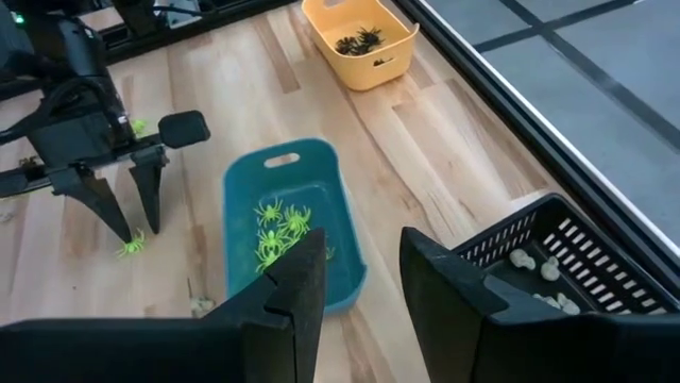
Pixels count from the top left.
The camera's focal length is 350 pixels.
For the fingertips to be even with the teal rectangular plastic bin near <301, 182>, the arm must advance 23.6 centimeters.
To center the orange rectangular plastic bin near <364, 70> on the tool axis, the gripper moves 1.9 centimeters to the right and 4.2 centimeters up.
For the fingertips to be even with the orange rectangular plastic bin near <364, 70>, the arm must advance 32.1 centimeters.
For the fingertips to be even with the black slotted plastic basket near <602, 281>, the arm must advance 11.6 centimeters.
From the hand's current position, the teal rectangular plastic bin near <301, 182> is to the left.
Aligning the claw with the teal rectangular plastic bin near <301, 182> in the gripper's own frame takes 4.8 centimeters to the left and 6.2 centimeters down.
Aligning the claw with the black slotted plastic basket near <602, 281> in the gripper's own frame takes 18.4 centimeters to the right and 9.7 centimeters down.
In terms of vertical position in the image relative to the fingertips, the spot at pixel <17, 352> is further down.
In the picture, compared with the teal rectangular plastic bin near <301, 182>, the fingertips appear lower.
